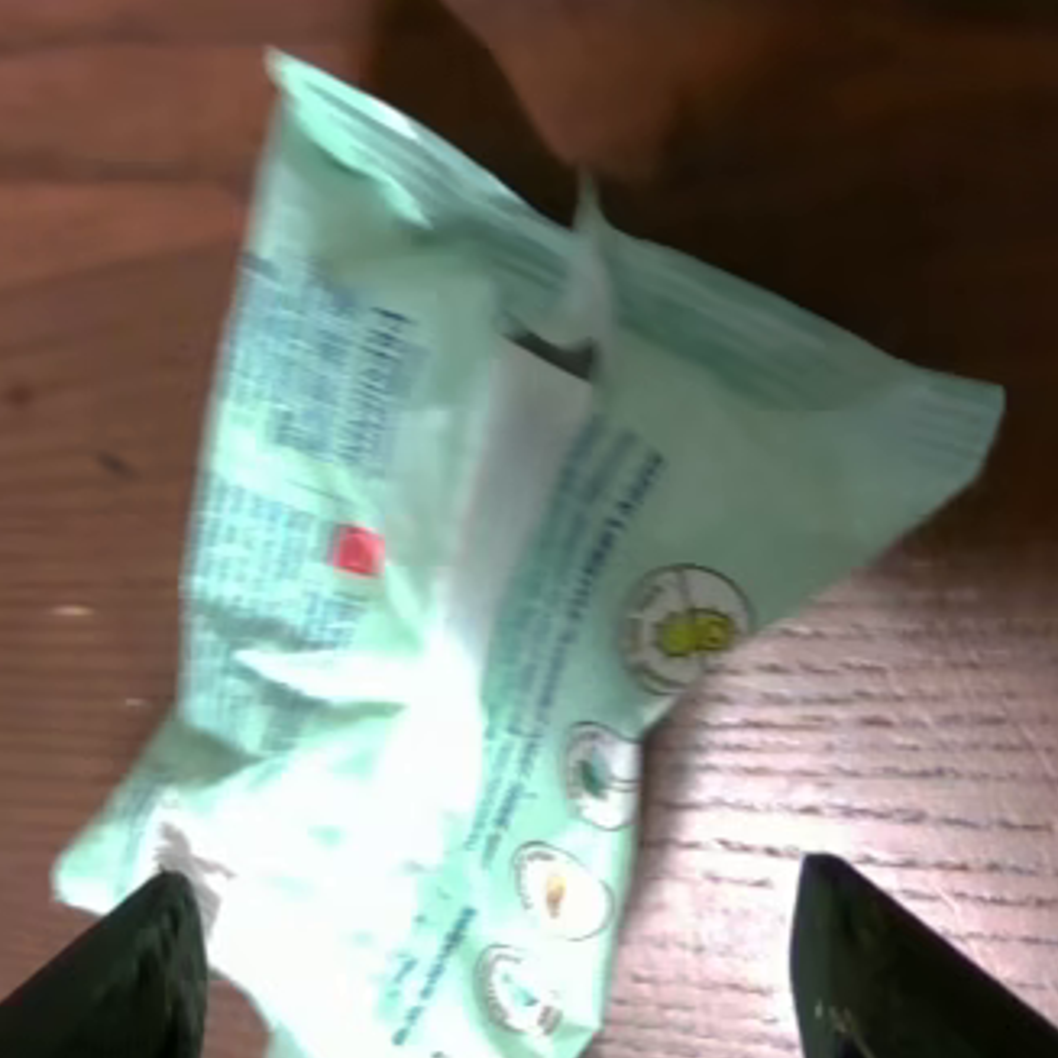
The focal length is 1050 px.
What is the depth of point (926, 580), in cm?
11.9
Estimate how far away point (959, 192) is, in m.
0.108
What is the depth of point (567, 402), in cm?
10.2
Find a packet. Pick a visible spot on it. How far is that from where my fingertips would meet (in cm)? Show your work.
Where the fingertips would meet: at (476, 960), depth ~ 9.5 cm
Packet: at (564, 451), depth ~ 10.4 cm
Forward = object depth - fingertip depth = 10.4 - 9.5 = 0.9 cm
Right of the fingertips ~ 0.9 cm
Down from the fingertips ~ -4.7 cm
Straight-line distance = sqrt(forward**2 + right**2 + down**2) = sqrt(0.9**2 + 0.9**2 + (-4.7)**2) = 4.9 cm
